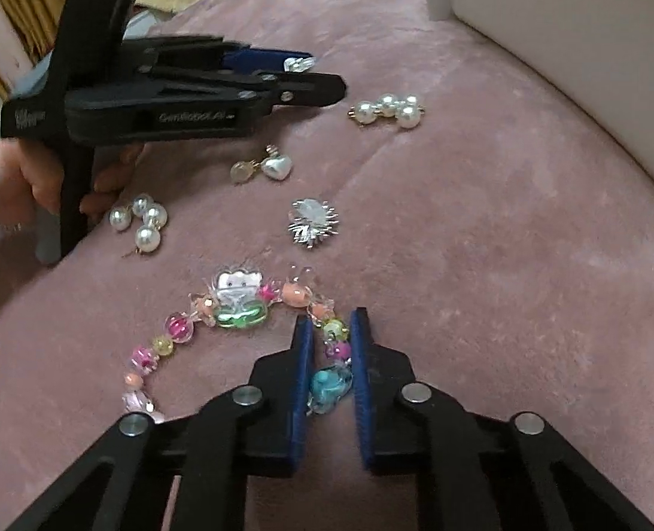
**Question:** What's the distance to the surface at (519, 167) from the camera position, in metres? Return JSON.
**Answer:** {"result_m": 0.132}

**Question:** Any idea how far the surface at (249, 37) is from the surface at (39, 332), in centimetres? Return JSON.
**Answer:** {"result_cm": 28.7}

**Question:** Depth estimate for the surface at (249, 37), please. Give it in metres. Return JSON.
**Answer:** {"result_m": 0.278}

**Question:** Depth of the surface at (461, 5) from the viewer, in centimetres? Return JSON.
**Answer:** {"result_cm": 20.5}

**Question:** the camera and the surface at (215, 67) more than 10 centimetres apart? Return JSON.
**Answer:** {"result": true}

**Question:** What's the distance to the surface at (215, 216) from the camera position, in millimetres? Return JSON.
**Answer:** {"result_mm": 161}

